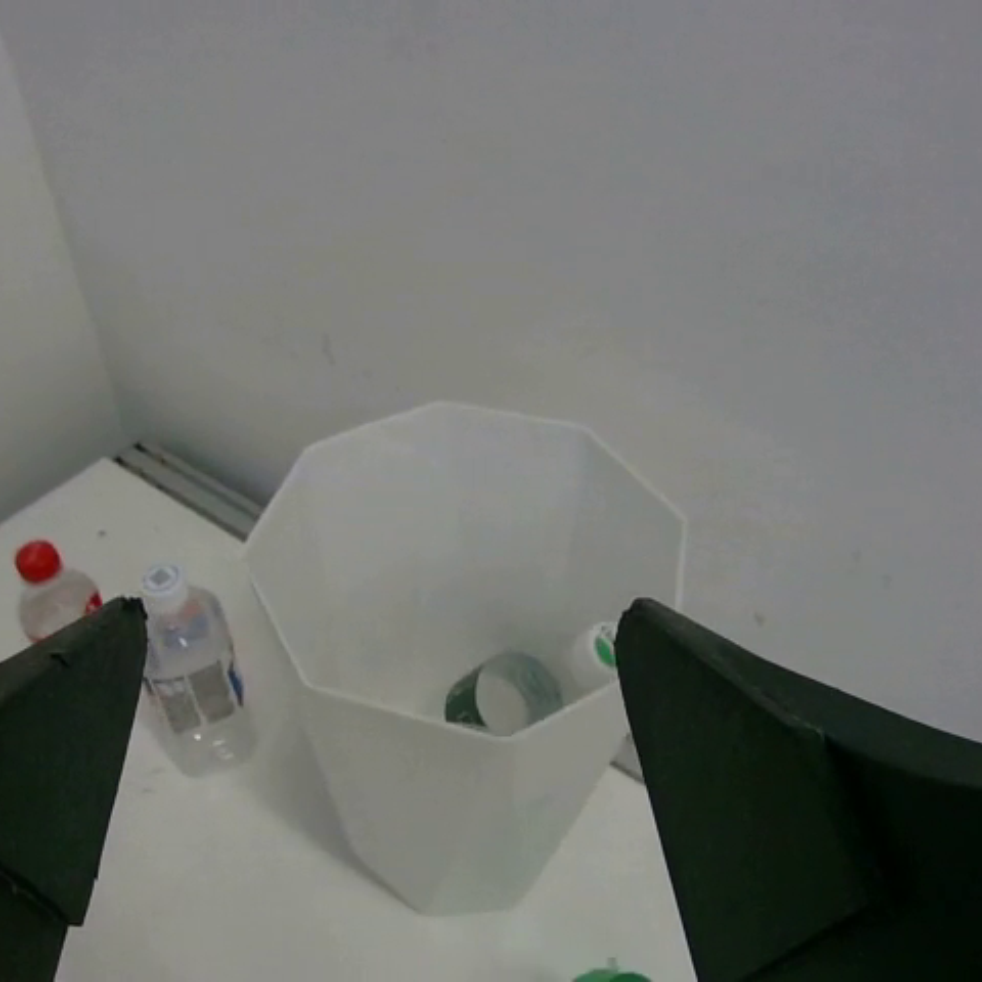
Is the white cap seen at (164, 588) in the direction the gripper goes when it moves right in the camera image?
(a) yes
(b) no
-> (b)
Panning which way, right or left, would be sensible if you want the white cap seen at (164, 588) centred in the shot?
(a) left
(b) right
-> (a)
